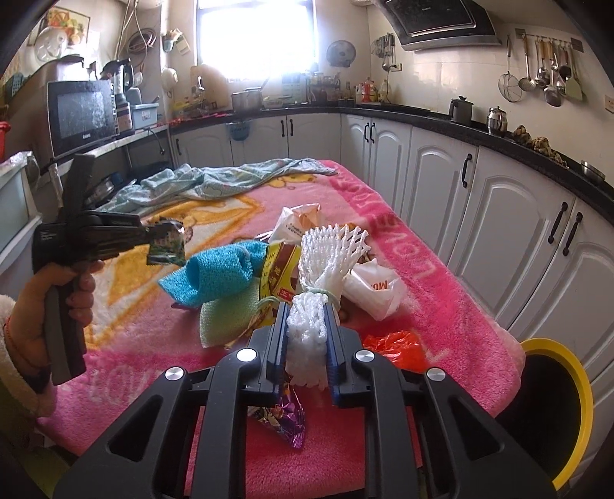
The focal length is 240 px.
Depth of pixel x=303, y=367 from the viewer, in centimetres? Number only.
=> 10.1
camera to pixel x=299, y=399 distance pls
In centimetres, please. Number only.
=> 17.2
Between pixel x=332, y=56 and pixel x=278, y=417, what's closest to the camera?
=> pixel x=278, y=417
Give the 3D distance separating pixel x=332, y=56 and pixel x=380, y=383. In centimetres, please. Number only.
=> 249.6
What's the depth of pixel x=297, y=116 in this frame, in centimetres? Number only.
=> 150.7
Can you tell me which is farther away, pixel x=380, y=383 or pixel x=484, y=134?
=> pixel x=484, y=134
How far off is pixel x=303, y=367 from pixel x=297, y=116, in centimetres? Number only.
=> 175.1
